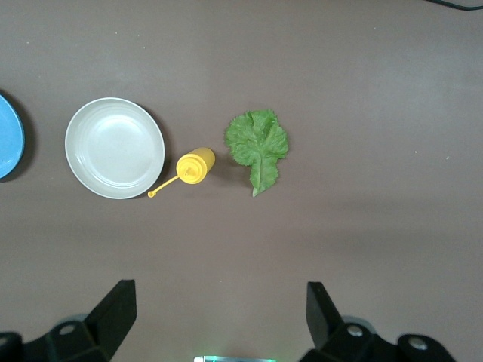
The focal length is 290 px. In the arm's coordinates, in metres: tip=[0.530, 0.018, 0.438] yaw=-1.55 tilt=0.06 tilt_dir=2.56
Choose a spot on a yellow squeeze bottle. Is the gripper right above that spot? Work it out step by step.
Yellow squeeze bottle: pixel (193, 166)
Going straight down, the gripper lands at: (243, 175)
Error right in the picture ≈ -0.070 m
Error up in the picture ≈ 0.037 m
Picture right, in the arm's axes = (cos(yaw), sin(yaw)) = (cos(-1.55), sin(-1.55)) = (0.021, -1.000)
Picture up, in the arm's axes = (-sin(yaw), cos(yaw)) = (1.000, 0.021)
Move = error right × picture right + error up × picture up = -0.070 × (0.021, -1.000) + 0.037 × (1.000, 0.021) = (0.036, 0.071) m
New position = tip + move = (0.530, 0.018) + (0.036, 0.071) = (0.566, 0.089) m
Length of the move = √(0.036² + 0.071²) = 0.080 m
Lined up (within 0.02 m)? 0.080 ≥ 0.02, so no
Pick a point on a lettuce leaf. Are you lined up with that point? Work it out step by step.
Lettuce leaf: pixel (255, 139)
Going straight down, the gripper lands at: (243, 175)
Error right in the picture ≈ 0.025 m
Error up in the picture ≈ 0.074 m
Picture right, in the arm's axes = (cos(yaw), sin(yaw)) = (cos(-1.55), sin(-1.55)) = (0.021, -1.000)
Picture up, in the arm's axes = (-sin(yaw), cos(yaw)) = (1.000, 0.021)
Move = error right × picture right + error up × picture up = 0.025 × (0.021, -1.000) + 0.074 × (1.000, 0.021) = (0.075, -0.023) m
New position = tip + move = (0.530, 0.018) + (0.075, -0.023) = (0.605, -0.005) m
Length of the move = √(0.075² + (-0.023)²) = 0.078 m
Lined up (within 0.02 m)? 0.078 ≥ 0.02, so no
